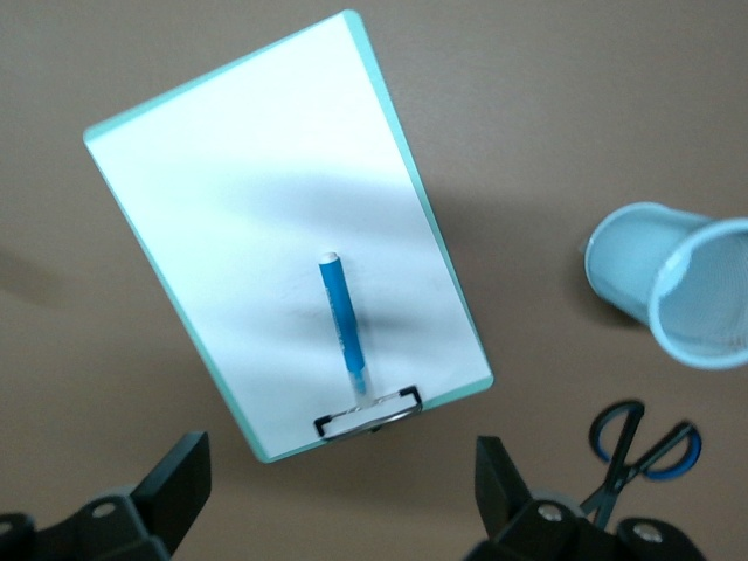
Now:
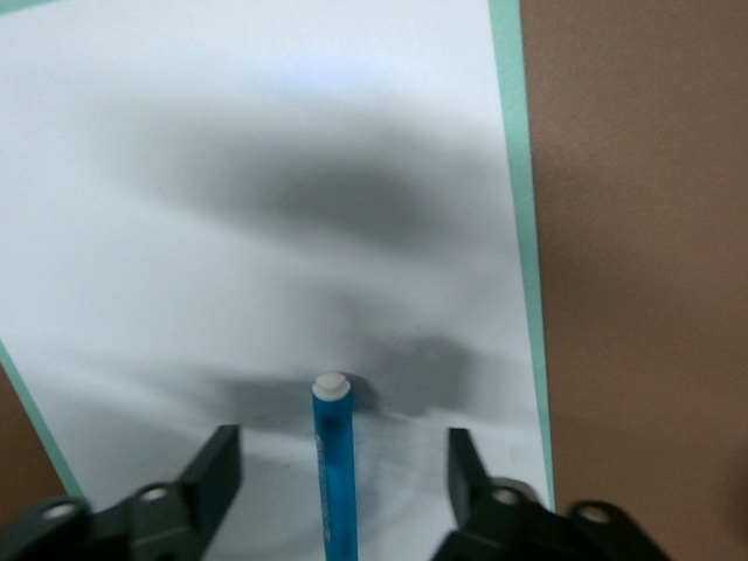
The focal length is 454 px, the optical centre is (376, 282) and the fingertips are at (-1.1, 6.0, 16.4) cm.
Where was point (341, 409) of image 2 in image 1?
[335, 267]
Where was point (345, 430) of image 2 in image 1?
[340, 277]
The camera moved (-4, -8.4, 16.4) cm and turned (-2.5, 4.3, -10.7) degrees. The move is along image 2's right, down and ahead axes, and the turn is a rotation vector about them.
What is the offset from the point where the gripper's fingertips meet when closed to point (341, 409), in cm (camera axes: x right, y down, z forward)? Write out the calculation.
In image 1: (335, 267)
Lens distortion: small
Corrected for the turn = (335, 267) rotated by (2.5, -4.3, 10.7) degrees = (306, 236)
Disparity in y = 236 - 409 = -173 px
Pixels from centre = 236 - 282 = -46 px
Depth = (focal length * move down - pixels from centre * move ahead) / disparity = (454 * (-8.4) - (-46) * 16.4) / (-173) = (-3813.6 - (-754.4)) / (-173) = -3059.2 / (-173) = 17.7 cm
Right of the camera = (x - centre x) * depth / focal length = (341 - 376) * 17.7 / 454 = -1.4 cm
Down from the camera = (y - centre y) * depth / focal length = (409 - 282) * 17.7 / 454 = 5.0 cm
From the fingertips = (right, down, depth) - fingertips = (-1.4, 5.0, 17.7) - (-1.1, 6.0, 16.4) = (-0.3, -1.0, 1.3) cm
Between the fingers? maybe
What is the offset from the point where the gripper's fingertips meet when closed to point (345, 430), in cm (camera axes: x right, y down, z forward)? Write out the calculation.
In image 1: (340, 277)
Lens distortion: small
Corrected for the turn = (340, 277) rotated by (2.5, -4.3, 10.7) degrees = (309, 247)
Disparity in y = 247 - 430 = -183 px
Pixels from centre = 247 - 282 = -35 px
Depth = (focal length * move down - pixels from centre * move ahead) / disparity = (454 * (-8.4) - (-35) * 16.4) / (-183) = (-3813.6 - (-574)) / (-183) = -3239.6 / (-183) = 17.7 cm
Right of the camera = (x - centre x) * depth / focal length = (345 - 376) * 17.7 / 454 = -1.2 cm
Down from the camera = (y - centre y) * depth / focal length = (430 - 282) * 17.7 / 454 = 5.8 cm
From the fingertips = (right, down, depth) - fingertips = (-1.2, 5.8, 17.7) - (-1.1, 6.0, 16.4) = (-0.1, -0.2, 1.3) cm
Between the fingers? maybe
